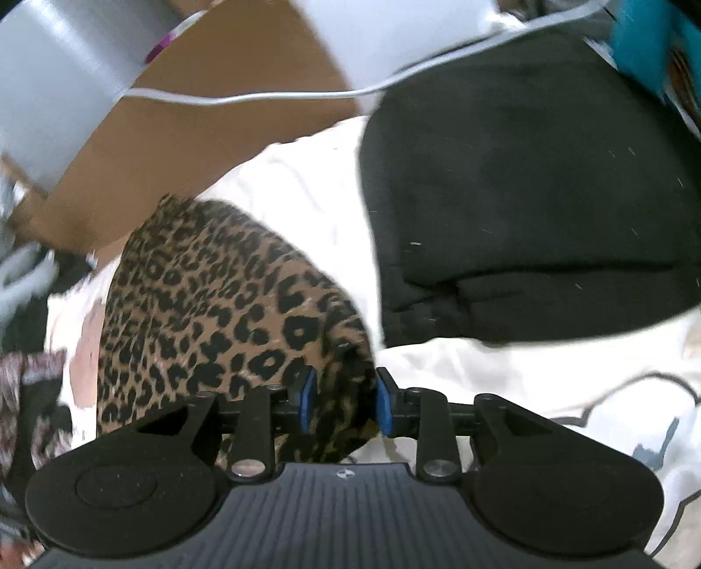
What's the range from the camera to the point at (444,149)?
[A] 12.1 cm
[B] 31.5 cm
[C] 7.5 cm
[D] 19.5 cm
D
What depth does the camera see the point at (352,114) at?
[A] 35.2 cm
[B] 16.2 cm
A
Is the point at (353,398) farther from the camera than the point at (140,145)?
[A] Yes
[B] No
B
